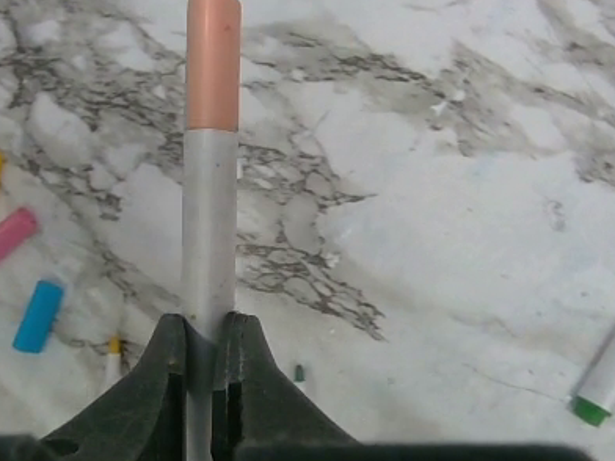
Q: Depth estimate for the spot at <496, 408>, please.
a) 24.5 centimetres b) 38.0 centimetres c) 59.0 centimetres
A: a
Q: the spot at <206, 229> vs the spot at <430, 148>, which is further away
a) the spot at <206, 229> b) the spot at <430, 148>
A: b
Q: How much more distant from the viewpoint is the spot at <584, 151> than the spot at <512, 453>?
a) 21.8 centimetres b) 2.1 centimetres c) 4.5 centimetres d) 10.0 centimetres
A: a
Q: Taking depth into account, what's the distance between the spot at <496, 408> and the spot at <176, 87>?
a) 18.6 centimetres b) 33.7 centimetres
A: a
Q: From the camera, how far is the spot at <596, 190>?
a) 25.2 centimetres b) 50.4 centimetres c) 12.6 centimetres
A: a
